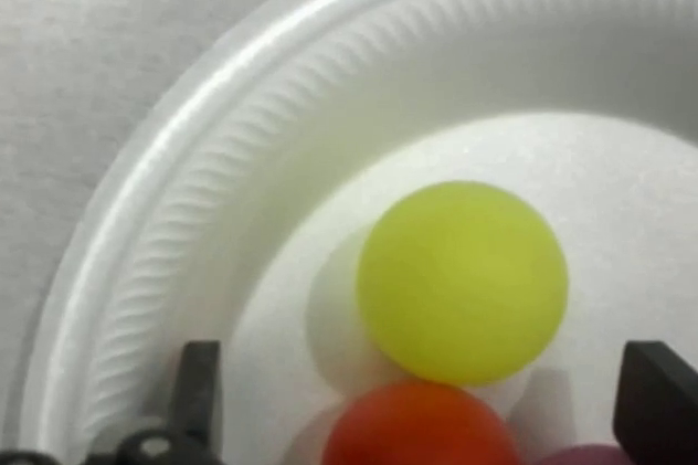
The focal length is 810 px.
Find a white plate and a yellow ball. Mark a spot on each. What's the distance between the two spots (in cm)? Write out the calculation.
White plate: at (634, 66), depth ≈ 17.1 cm
Yellow ball: at (462, 268), depth ≈ 14.2 cm
Difference across the image ≈ 6.1 cm
Depth difference = 17.1 - 14.2 = 2.9 cm
Total distance = √(difference across the image² + depth difference²) = √(6.1² + 2.9²) = 6.8 cm
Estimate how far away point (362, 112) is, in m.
0.168
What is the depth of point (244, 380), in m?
0.175
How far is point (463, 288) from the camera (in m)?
0.142
